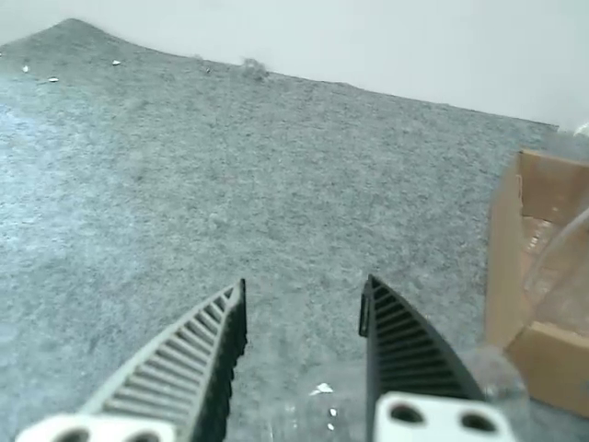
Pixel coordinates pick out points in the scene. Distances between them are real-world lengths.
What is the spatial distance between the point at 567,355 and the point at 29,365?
264mm

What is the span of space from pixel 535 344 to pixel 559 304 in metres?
0.088

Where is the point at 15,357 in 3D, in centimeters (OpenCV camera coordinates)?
(-14.9, 7.2, 22.1)

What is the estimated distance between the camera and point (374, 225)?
0.304m

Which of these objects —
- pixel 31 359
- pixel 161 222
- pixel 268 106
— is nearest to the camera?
pixel 31 359

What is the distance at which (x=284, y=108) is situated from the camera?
41.8 cm

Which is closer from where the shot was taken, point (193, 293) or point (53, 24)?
point (193, 293)

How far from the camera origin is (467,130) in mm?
406

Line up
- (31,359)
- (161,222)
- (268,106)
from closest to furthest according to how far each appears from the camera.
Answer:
1. (31,359)
2. (161,222)
3. (268,106)

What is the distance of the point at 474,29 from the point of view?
1.283 feet

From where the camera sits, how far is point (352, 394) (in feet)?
0.697

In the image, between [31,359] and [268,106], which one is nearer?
[31,359]

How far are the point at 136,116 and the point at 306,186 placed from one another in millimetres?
185

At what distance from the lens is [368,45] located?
16.81 inches

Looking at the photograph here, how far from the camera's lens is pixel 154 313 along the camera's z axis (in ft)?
0.793

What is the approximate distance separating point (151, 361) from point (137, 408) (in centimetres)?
1.4

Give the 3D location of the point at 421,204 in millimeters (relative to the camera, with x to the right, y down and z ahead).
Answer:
(99, -14, 323)

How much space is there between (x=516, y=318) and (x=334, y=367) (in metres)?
0.093

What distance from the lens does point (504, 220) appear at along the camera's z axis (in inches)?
10.79

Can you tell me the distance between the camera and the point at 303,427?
0.200 m

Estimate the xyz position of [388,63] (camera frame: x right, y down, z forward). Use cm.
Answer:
(9.8, -16.5, 43.2)

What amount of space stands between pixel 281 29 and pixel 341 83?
0.282 feet

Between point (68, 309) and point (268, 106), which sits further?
point (268, 106)
